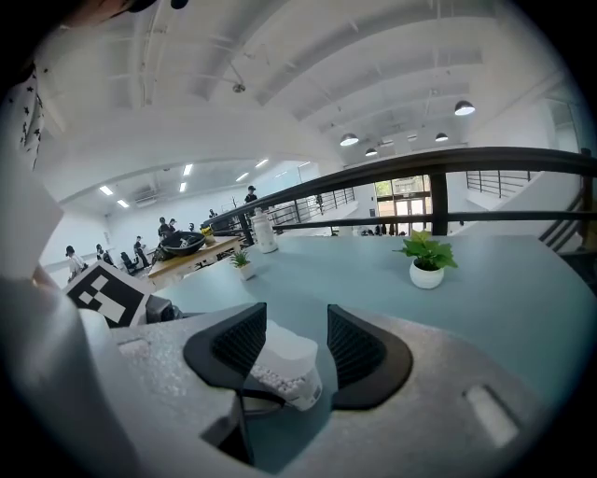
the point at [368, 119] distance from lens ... 3.881 metres.
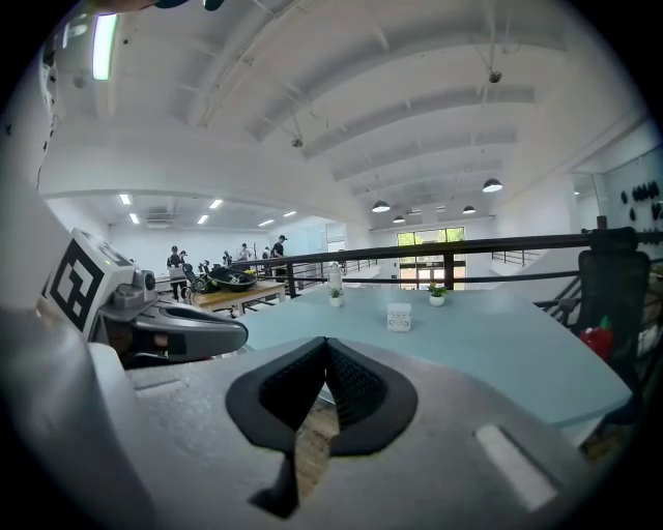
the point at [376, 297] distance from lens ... 0.809 metres.
